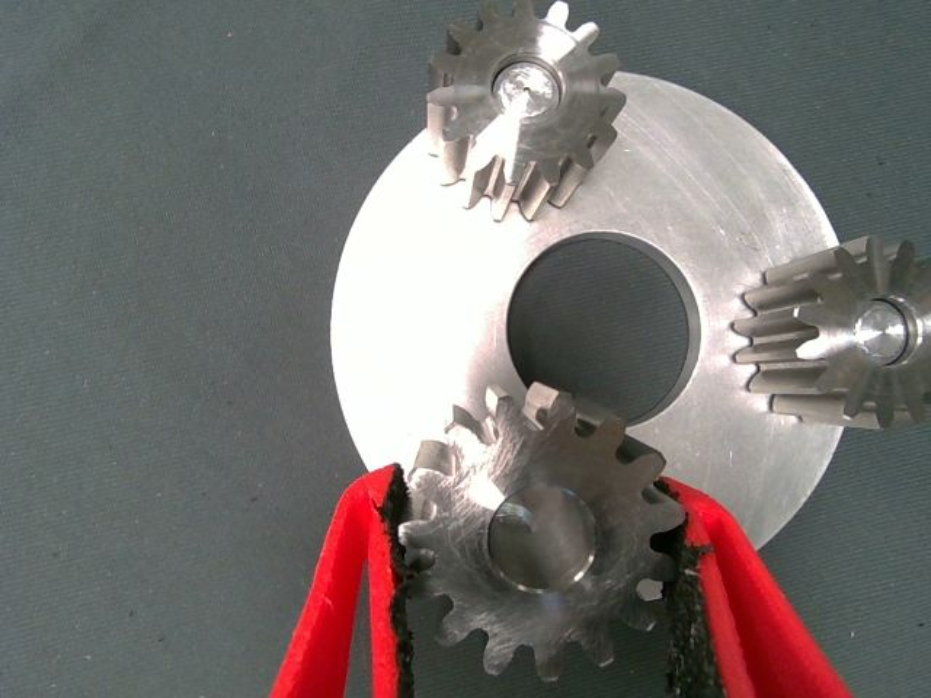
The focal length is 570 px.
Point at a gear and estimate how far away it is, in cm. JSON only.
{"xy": [521, 102], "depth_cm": 11.4}
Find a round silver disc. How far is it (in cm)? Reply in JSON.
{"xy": [693, 189], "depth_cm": 14.4}
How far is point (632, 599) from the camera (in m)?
0.080
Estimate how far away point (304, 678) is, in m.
0.062
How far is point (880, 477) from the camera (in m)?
0.149
